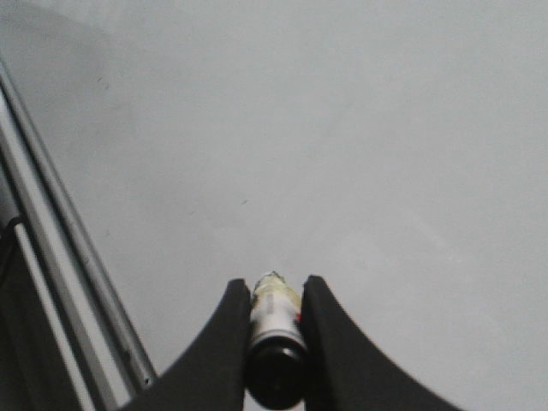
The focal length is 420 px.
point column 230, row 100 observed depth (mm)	315
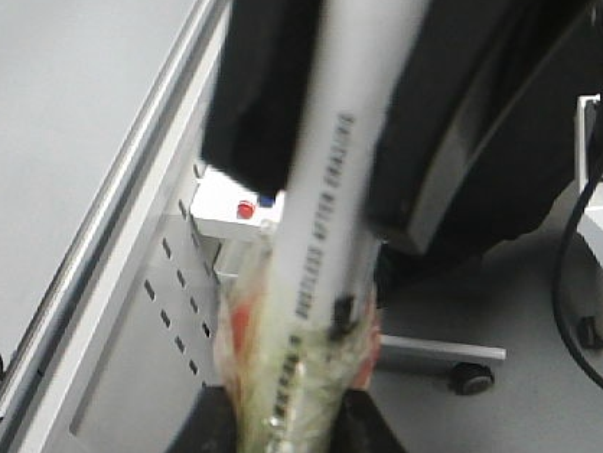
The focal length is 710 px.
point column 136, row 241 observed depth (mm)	485
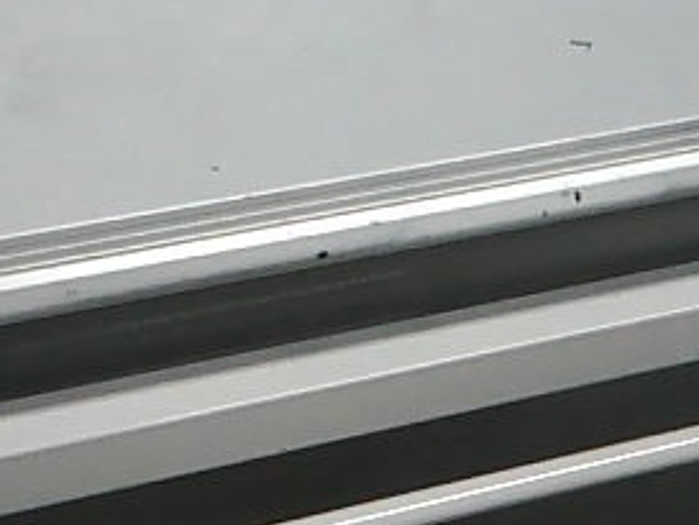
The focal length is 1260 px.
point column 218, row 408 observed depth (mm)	303
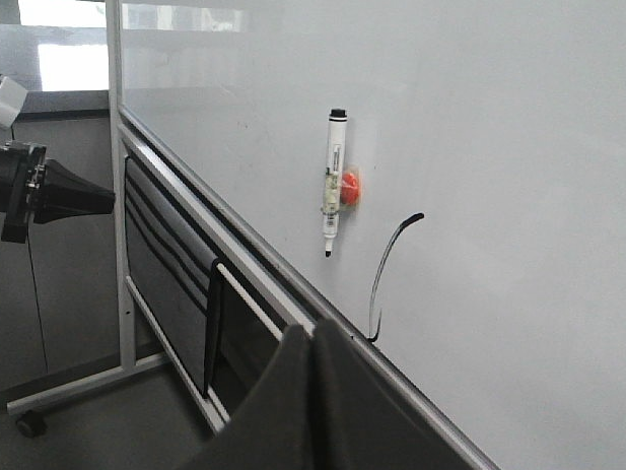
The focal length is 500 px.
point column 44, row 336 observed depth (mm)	1185
